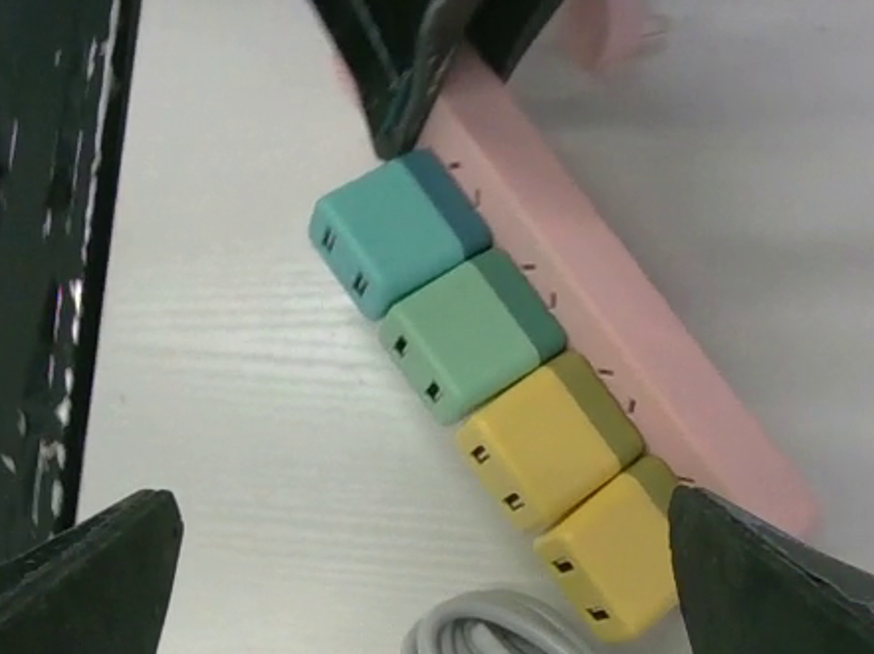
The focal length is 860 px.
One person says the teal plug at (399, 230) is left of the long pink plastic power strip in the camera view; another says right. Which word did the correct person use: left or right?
Left
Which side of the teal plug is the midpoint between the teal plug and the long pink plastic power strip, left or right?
Right
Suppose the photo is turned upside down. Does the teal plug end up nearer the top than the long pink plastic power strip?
No
